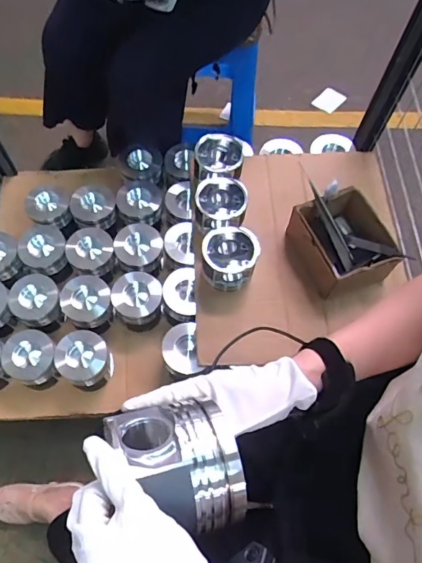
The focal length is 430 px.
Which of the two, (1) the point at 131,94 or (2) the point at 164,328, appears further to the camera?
(1) the point at 131,94

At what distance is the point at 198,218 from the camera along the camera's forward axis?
96.3 centimetres

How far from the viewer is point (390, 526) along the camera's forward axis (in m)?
0.335

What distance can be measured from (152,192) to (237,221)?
0.908 feet

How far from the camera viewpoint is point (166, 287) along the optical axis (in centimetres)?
95.8

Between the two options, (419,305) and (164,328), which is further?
(164,328)

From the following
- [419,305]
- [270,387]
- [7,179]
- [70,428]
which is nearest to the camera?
[270,387]

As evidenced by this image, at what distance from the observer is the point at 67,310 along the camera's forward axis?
0.893 m

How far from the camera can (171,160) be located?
109.0 centimetres

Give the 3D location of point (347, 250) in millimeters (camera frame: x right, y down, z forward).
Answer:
(286, -60, 944)

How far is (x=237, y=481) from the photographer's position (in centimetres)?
33.8

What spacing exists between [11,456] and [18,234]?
24.97 inches

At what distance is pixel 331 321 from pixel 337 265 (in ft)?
0.391

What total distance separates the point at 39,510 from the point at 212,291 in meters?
0.645

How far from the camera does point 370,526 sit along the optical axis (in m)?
0.356

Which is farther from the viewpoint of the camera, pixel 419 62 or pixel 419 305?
pixel 419 62

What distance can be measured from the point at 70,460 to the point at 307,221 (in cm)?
82.1

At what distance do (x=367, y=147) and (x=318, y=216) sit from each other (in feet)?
0.928

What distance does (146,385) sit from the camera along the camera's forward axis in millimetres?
964

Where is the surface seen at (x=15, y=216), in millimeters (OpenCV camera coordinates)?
(-573, -187, 1225)

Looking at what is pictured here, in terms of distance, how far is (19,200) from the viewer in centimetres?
121.8

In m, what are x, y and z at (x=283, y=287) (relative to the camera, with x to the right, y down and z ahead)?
(0.156, 0.019, 0.956)

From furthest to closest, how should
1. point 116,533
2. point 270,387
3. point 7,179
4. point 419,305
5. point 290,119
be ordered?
point 290,119, point 7,179, point 419,305, point 270,387, point 116,533
